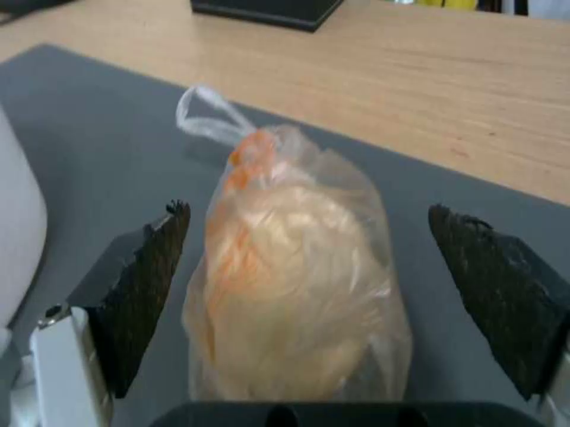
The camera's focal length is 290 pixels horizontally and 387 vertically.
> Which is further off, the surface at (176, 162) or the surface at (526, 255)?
surface at (176, 162)
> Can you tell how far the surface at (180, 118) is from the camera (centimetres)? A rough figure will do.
25
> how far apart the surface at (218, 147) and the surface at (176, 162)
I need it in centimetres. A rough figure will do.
3
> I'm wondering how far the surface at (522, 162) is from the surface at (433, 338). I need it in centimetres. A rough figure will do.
13
